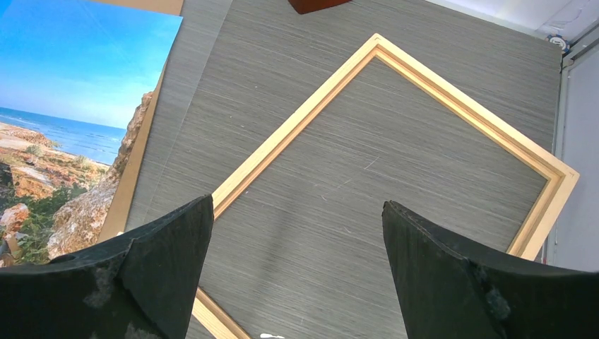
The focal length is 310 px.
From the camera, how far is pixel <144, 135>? about 15.5 inches
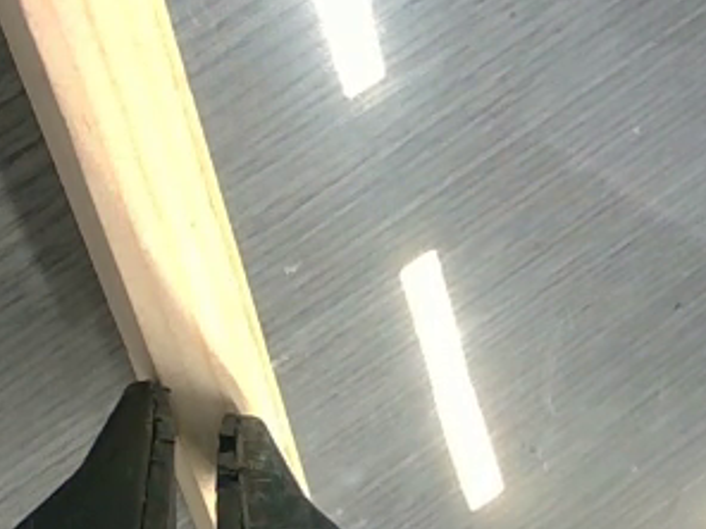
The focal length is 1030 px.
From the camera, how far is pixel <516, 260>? about 7.6 inches
